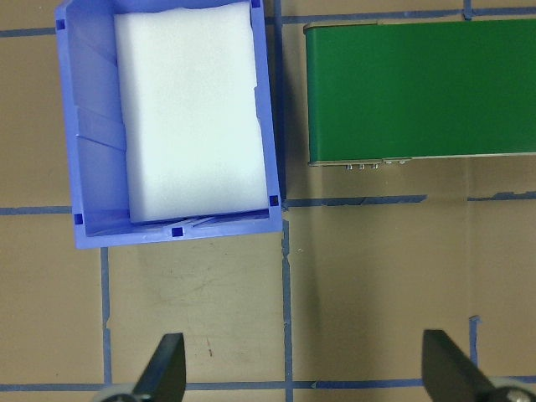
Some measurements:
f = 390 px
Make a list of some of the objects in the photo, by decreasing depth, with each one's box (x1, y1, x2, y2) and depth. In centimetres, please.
1. white foam sheet: [115, 2, 268, 223]; 47.4 cm
2. green box: [305, 19, 536, 165]; 42.4 cm
3. blue plastic bin: [55, 0, 282, 249]; 40.9 cm

